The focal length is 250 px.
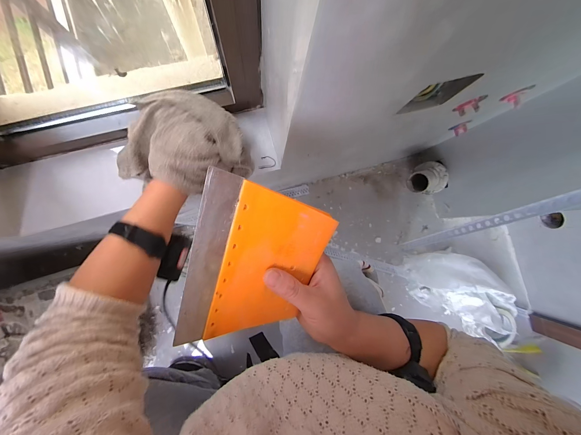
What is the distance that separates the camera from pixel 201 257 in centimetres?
19.3

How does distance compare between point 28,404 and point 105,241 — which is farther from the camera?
point 105,241

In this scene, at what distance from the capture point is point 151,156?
1.158 feet

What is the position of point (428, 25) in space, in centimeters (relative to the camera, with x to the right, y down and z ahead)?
(36.4, -50.5, 64.7)

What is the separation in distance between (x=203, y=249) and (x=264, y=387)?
0.635ft

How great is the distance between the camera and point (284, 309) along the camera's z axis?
262 millimetres

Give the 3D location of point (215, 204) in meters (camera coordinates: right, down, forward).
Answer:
(-0.054, -0.010, 0.176)

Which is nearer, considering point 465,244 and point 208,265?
point 208,265

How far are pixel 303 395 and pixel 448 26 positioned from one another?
838 millimetres

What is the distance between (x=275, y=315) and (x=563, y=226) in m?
0.855

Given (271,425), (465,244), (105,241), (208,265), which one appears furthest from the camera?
(465,244)

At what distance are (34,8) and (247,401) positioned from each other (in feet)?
5.050

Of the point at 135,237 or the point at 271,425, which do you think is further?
the point at 135,237

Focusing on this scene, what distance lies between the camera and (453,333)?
335mm

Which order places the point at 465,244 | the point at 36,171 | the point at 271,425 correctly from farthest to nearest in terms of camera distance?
the point at 465,244 > the point at 36,171 > the point at 271,425

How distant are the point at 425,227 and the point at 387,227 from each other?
122 millimetres

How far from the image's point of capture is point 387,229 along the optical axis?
2.538 feet

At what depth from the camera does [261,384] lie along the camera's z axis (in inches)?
11.10

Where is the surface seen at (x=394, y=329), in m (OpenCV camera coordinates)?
(0.124, 0.134, 0.293)

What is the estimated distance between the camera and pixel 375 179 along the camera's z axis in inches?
30.03

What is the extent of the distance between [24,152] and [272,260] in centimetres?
48.1

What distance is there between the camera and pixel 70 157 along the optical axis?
0.415 metres

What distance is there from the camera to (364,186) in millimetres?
766
